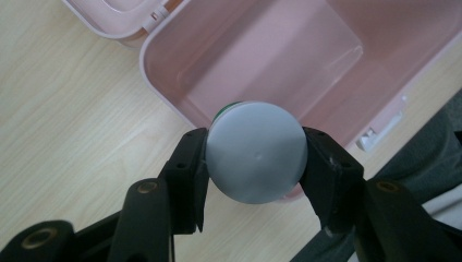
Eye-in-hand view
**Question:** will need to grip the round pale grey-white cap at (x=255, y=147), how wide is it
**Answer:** Roughly 4.0 centimeters.

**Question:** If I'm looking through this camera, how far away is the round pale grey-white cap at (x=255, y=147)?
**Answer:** Maybe 9.1 centimeters.

